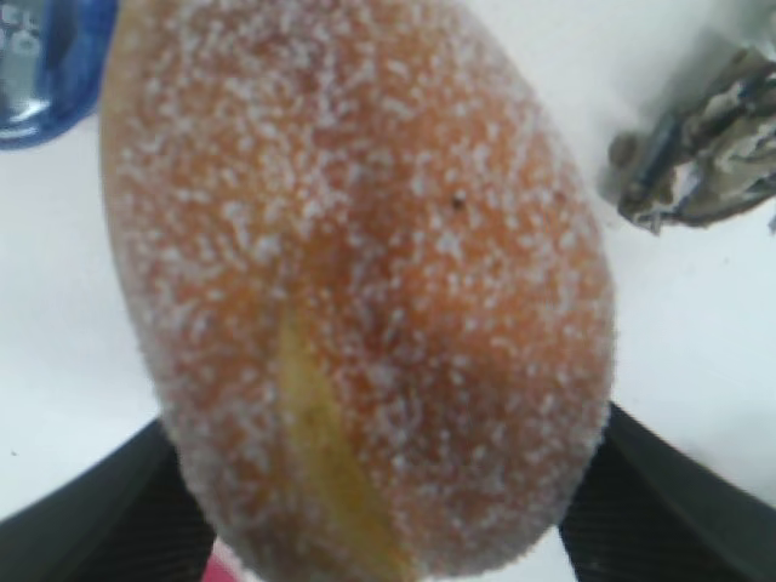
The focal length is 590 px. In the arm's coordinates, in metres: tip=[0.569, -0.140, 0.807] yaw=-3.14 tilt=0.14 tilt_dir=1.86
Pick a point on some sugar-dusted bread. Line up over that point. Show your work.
Sugar-dusted bread: pixel (364, 279)
Where the gripper would land: (380, 347)
Offset right in the picture ≈ -0.004 m
Offset up in the picture ≈ 0.048 m
Picture right, in the arm's axes = (cos(yaw), sin(yaw)) = (cos(-3.14), sin(-3.14)) = (-1.000, -0.002)
Picture up, in the arm's axes = (-sin(yaw), cos(yaw)) = (0.002, -1.000)
Move = offset right × picture right + offset up × picture up = -0.004 × (-1.000, -0.002) + 0.048 × (0.002, -1.000) = (0.004, -0.048) m
New position = tip + move = (0.569, -0.140) + (0.004, -0.048) = (0.573, -0.188) m
Distance to move = √(0.004² + (-0.048)²) = 0.048 m
Lined up already (within 0.02 m)? 0.048 ≥ 0.02, so no
